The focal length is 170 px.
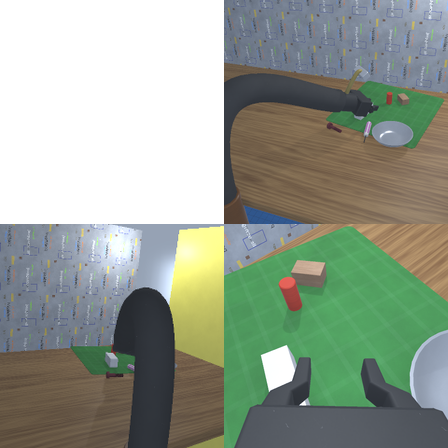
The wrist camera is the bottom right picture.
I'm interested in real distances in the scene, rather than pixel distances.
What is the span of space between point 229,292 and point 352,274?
0.671 ft

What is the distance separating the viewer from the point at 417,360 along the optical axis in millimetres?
172

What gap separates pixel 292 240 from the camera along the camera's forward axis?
33.7 centimetres

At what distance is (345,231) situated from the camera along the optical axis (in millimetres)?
341

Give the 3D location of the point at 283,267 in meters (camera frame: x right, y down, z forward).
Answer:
(-0.094, -0.121, 0.295)

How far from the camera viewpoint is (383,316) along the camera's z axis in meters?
0.236

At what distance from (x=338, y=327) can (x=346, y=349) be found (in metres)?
0.033

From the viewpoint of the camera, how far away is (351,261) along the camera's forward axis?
0.970 feet

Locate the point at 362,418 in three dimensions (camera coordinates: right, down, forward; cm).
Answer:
(1.1, 3.4, 7.1)

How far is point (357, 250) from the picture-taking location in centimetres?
30.9

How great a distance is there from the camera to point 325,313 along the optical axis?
9.52 inches

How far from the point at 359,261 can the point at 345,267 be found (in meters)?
0.027

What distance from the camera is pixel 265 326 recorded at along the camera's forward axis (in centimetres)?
23.4

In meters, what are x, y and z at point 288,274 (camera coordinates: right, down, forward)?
(-0.081, -0.105, 0.286)

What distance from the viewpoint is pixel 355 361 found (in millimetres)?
205

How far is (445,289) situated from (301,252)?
244mm
